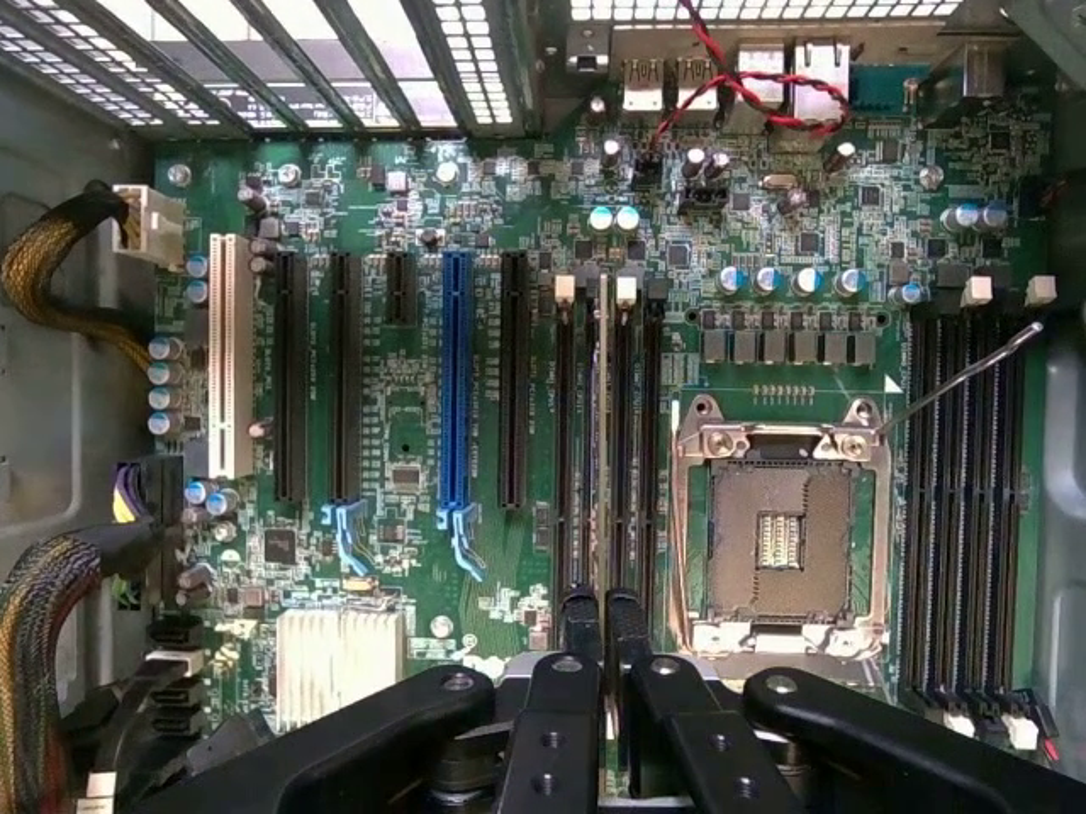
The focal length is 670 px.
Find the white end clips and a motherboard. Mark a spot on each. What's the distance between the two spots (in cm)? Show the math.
White end clips: at (565, 290), depth ≈ 22.3 cm
Motherboard: at (399, 441), depth ≈ 24.4 cm
Gap in the image plane ≈ 7.9 cm
Depth gap = 24.4 - 22.3 = 2.1 cm
Distance = √(gap in the image plane² + depth gap²) = √(7.9² + 2.1²) = 8.2 cm
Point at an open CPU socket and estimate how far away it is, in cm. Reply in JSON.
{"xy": [781, 533], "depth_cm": 23.6}
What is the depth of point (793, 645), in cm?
23.4
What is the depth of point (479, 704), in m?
0.098
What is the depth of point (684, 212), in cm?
23.6
